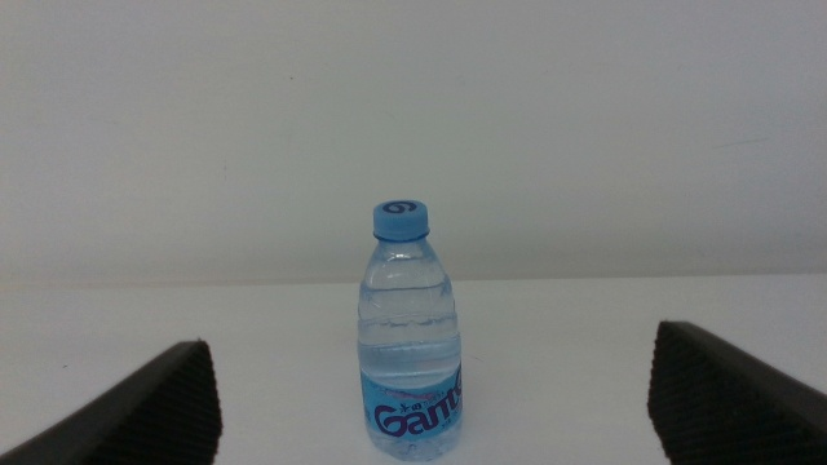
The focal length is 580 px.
Question: how far do the fingers have to go forward to get to the bottle at [408, 333]
Round it. Reply in plain English.
Answer: Close to 19 cm.

Question: Exercise: find the lateral displacement from the fingertips to the bottle at [408, 333]. Round it. Reply in plain English.
Answer: About 1 cm to the left, I think.

